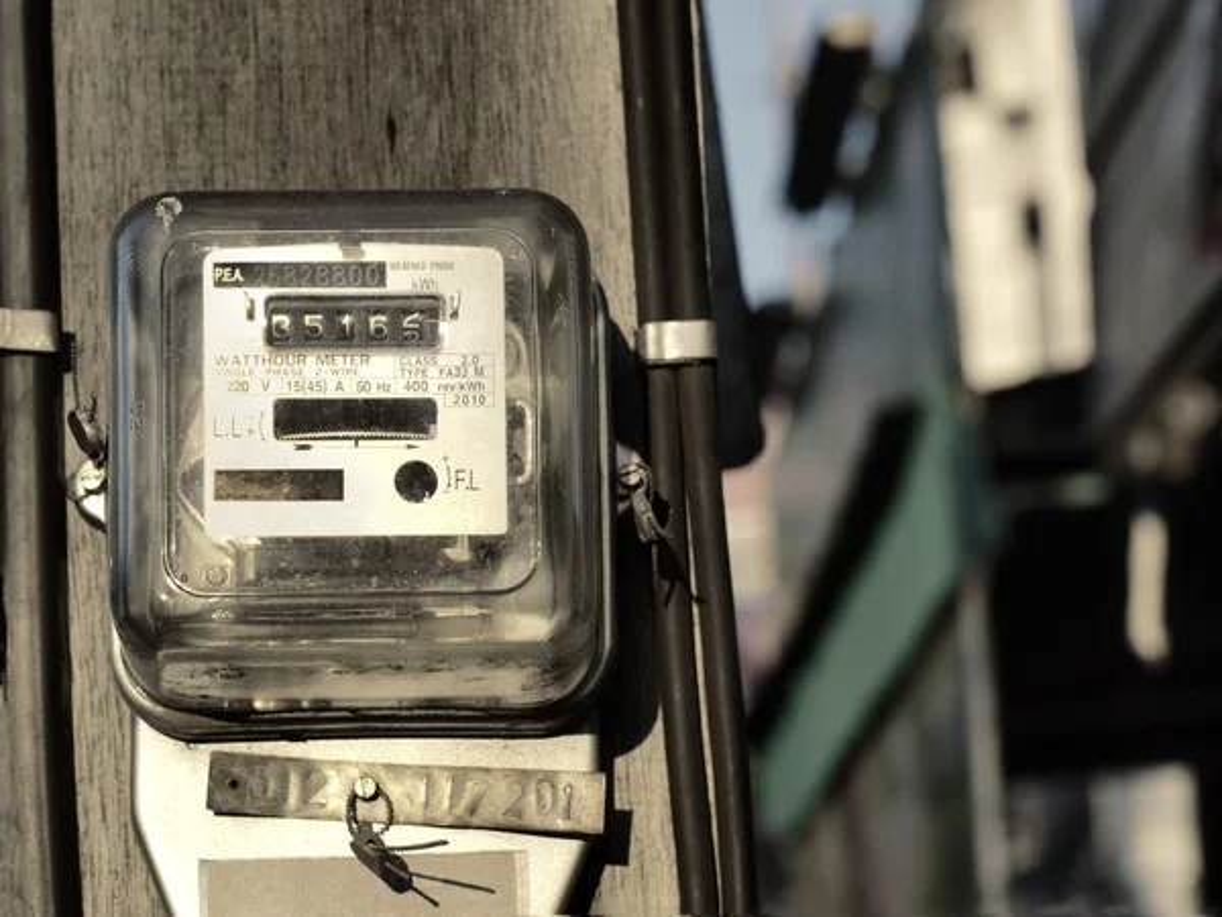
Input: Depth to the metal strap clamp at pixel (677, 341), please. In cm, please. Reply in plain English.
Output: From where the picture was taken, the metal strap clamp at pixel (677, 341) is about 71.6 cm away.
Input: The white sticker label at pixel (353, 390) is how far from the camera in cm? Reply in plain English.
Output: The depth at the white sticker label at pixel (353, 390) is 66.9 cm.
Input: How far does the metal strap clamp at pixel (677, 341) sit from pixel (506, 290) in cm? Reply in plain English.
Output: As the crow flies, pixel (506, 290) to the metal strap clamp at pixel (677, 341) is 6.3 cm.
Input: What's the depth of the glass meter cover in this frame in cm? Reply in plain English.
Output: The glass meter cover sits 66.6 cm from the camera.
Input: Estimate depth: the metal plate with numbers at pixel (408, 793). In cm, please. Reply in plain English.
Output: In camera coordinates, the metal plate with numbers at pixel (408, 793) has a depth of 68.9 cm.
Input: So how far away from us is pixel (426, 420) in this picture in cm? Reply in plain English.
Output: Pixel (426, 420) appears at a camera distance of 66.8 cm.
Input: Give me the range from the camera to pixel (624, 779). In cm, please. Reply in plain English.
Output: From the viewpoint of this photo, pixel (624, 779) is 70.9 cm away.
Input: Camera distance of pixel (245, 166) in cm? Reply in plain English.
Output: The estimated depth of pixel (245, 166) from the camera is 72.9 cm.
